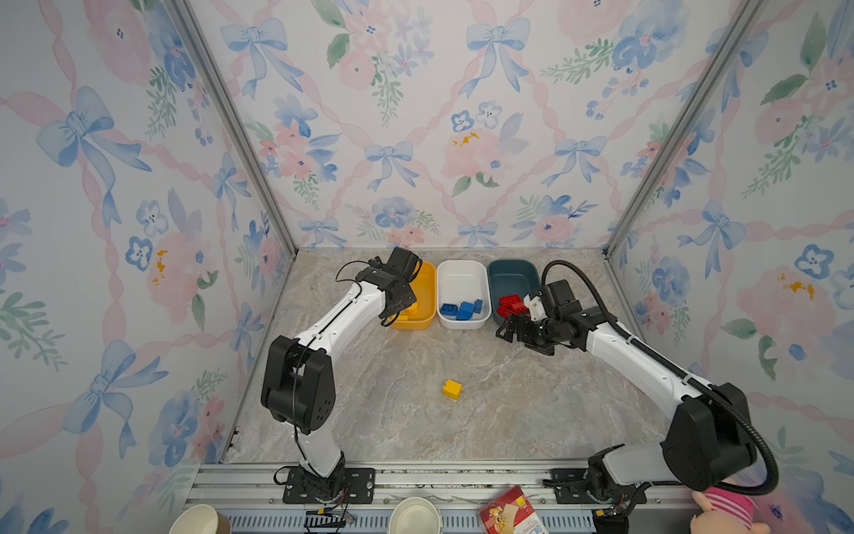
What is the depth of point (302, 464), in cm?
63.2
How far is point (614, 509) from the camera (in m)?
0.726
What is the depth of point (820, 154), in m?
0.584
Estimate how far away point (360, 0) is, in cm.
71.6
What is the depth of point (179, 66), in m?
0.719
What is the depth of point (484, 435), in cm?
83.0
